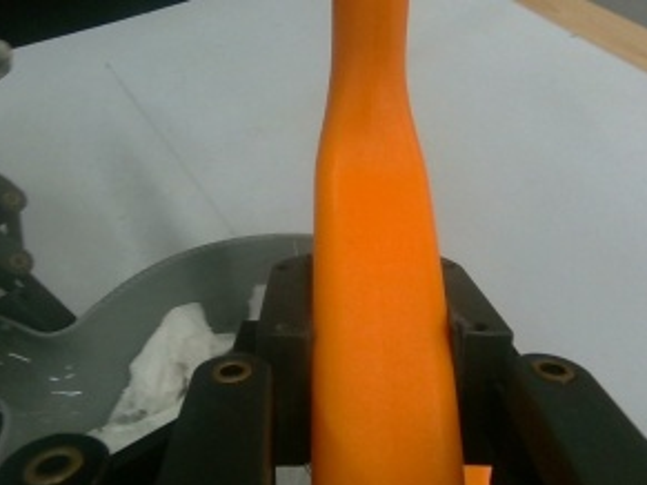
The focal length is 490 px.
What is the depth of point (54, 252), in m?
0.226
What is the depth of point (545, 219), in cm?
24.5
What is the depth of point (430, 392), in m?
0.074
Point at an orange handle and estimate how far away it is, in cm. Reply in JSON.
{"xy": [387, 437], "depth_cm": 7.1}
